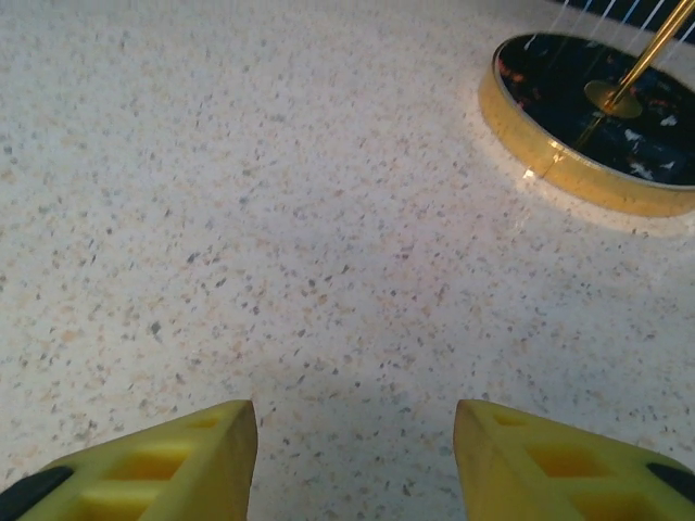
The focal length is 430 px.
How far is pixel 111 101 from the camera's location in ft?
0.687

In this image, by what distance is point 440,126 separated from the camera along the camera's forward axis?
0.244 m

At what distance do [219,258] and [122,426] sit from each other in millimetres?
67

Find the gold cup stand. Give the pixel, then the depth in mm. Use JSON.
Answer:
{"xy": [597, 119], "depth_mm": 240}

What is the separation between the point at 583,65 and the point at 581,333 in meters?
0.198

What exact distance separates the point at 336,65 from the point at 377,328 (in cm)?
17.9

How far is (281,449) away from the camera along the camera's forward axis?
5.17 inches

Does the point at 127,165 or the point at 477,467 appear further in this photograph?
the point at 127,165

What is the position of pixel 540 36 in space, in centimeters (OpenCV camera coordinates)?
(13.2, -15.8, 29.1)

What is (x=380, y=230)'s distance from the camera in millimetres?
190

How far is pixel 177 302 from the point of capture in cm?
15.4

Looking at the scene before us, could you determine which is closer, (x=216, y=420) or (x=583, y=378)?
(x=216, y=420)

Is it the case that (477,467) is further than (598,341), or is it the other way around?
(598,341)

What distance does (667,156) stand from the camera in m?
0.230

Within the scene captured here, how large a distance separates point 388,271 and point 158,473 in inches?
4.75

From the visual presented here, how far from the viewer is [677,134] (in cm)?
24.6

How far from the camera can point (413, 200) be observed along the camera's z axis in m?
0.205

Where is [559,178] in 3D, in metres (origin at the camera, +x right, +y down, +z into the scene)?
(0.112, -0.046, 0.226)
